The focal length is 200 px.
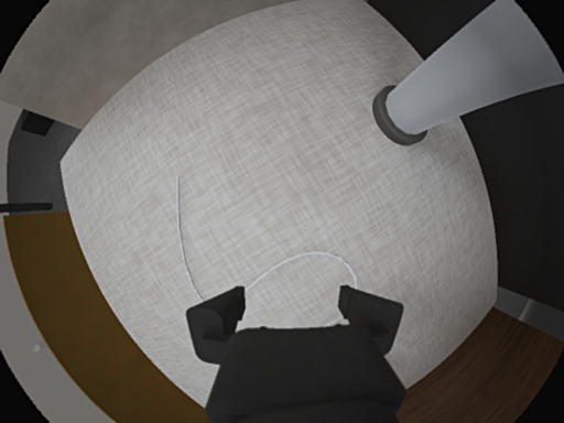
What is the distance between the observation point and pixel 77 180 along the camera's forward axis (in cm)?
20.9

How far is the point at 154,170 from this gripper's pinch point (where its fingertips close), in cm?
22.7

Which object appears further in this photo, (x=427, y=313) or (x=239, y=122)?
(x=427, y=313)

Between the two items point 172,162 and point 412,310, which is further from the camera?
point 412,310

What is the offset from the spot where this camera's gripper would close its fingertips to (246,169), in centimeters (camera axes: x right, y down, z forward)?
(-4.9, -11.4, 8.6)

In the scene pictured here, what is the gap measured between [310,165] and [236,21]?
28.5 cm

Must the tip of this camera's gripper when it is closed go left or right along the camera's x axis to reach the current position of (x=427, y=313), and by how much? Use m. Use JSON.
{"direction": "right", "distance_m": 0.245}

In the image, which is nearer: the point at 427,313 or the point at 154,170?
the point at 154,170

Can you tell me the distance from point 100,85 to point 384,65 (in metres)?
0.591

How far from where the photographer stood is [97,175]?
0.212 m

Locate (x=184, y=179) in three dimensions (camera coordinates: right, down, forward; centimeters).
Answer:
(-12.0, -4.0, 21.8)

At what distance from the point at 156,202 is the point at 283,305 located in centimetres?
21.1

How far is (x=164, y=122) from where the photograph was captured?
0.701 feet

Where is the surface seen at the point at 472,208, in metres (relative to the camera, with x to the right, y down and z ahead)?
(0.345, -0.005, 0.235)

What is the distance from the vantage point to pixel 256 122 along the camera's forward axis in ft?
0.716

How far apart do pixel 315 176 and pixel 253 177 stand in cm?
7.2

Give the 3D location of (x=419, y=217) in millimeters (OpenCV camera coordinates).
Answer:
(195, 9, 230)

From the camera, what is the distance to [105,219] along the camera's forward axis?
0.706 feet

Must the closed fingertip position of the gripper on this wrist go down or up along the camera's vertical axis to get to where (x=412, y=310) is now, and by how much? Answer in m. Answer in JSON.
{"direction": "down", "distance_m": 0.094}

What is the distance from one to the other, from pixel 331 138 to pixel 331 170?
4.0 cm

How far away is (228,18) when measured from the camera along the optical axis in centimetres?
29.5

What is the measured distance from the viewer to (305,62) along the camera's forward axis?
0.710 ft

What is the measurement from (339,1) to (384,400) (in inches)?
20.02

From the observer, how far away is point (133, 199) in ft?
0.710

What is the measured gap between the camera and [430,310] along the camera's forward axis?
239 mm
